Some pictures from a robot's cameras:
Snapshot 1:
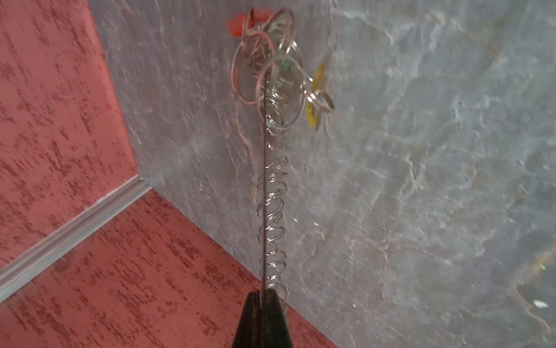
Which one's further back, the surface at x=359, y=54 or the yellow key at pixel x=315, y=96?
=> yellow key at pixel x=315, y=96
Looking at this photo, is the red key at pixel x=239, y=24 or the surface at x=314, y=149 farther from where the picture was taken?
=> surface at x=314, y=149
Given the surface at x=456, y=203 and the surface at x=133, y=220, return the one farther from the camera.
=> surface at x=133, y=220
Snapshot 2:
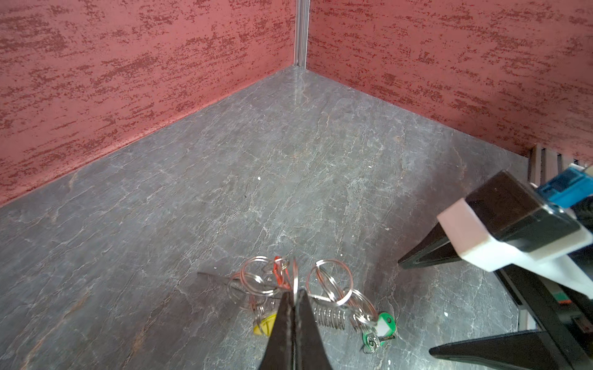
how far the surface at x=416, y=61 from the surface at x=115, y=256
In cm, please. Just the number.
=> 77.4
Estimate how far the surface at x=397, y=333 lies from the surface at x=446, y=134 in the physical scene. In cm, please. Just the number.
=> 46.7
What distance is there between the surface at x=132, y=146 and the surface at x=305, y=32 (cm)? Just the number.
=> 62.9
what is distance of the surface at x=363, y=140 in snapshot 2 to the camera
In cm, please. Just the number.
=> 49.7
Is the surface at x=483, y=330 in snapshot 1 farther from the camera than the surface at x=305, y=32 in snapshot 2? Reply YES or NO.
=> NO.
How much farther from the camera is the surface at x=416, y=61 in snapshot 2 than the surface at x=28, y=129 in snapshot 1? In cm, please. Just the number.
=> 23.1
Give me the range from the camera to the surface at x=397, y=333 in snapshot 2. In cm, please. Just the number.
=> 25.9
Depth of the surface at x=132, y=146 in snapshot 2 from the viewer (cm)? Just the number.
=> 45.1
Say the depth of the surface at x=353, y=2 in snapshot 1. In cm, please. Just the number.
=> 15.2
